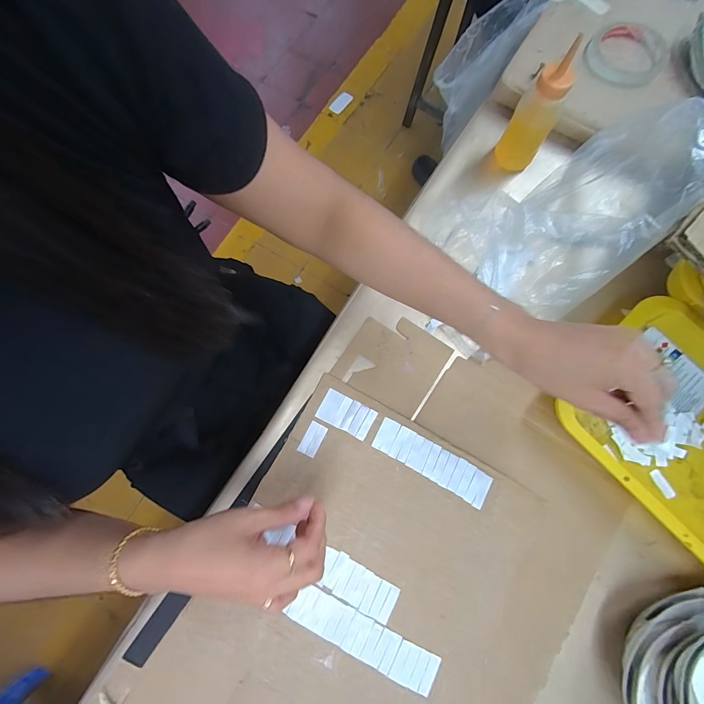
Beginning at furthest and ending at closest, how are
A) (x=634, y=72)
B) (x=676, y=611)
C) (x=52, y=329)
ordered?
(x=634, y=72)
(x=676, y=611)
(x=52, y=329)

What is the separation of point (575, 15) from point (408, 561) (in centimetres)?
72.2

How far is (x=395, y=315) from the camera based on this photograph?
1.372ft

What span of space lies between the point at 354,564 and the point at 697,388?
43.5 centimetres

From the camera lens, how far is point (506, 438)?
0.385m

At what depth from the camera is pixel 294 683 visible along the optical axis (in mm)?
333

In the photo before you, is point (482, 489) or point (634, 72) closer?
point (482, 489)

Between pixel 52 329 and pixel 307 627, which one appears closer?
pixel 52 329

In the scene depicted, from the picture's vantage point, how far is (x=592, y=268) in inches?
13.44

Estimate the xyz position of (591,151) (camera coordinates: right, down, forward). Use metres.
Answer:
(0.281, -0.235, 0.401)

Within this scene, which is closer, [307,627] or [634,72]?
[307,627]

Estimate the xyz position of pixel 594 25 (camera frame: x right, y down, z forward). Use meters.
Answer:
(0.321, -0.433, 0.453)

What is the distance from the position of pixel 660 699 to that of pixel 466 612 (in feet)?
0.559

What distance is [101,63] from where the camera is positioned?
5.72 inches

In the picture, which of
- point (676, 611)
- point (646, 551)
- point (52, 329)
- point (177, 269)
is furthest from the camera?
point (646, 551)

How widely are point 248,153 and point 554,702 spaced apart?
0.559 metres

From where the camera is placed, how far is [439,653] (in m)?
0.338

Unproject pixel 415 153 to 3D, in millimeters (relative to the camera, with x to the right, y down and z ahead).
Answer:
(236, -743, 1280)

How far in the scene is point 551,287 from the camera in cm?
35.9

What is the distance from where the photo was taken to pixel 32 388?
19.0 centimetres

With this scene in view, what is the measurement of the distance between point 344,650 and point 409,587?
0.087 metres

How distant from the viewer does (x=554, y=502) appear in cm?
36.8

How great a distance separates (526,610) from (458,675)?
3.66 inches
